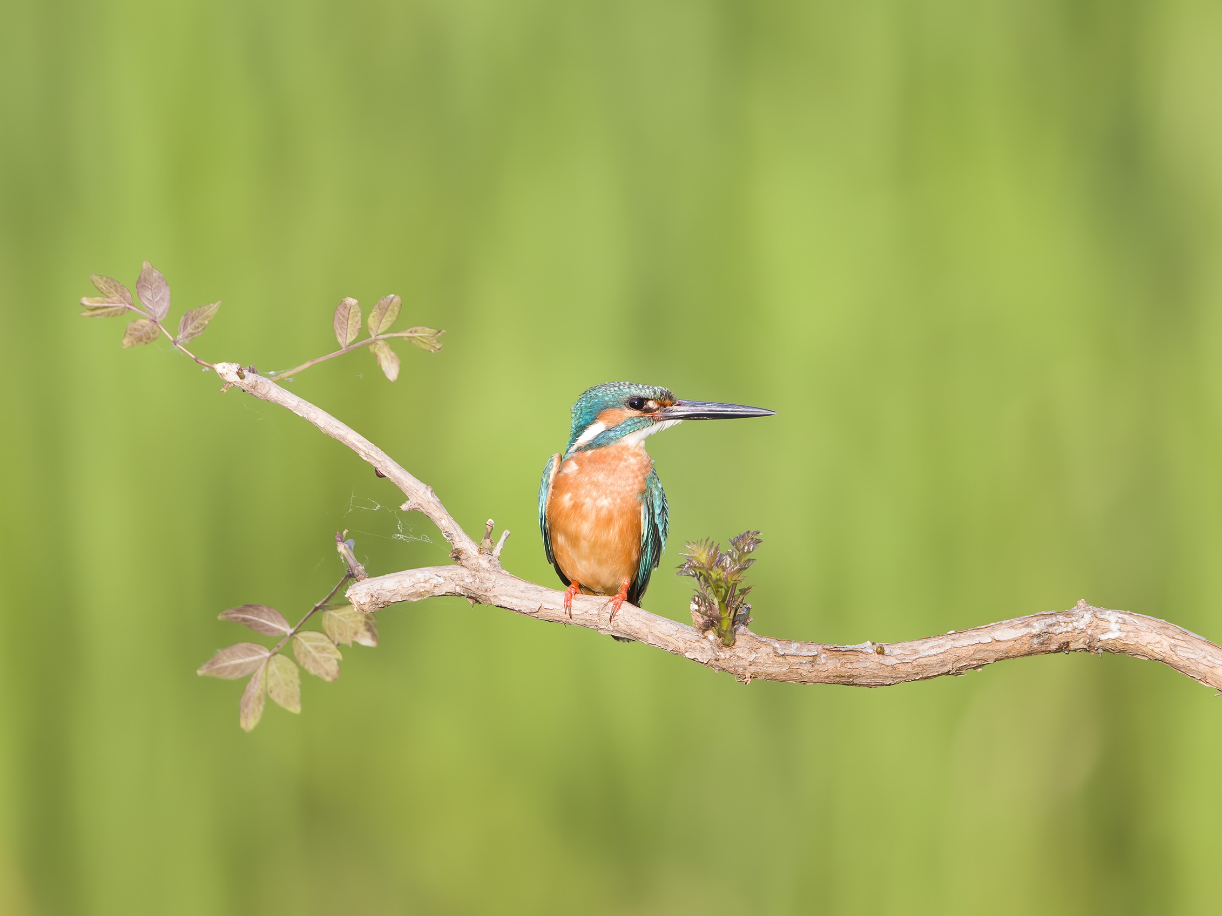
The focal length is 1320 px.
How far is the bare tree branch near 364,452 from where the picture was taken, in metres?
0.446 m
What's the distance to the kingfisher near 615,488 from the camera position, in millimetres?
572 mm
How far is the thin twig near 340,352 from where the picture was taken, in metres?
0.418 m
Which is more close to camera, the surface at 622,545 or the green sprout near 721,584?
The green sprout near 721,584
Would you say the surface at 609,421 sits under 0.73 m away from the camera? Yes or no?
Yes
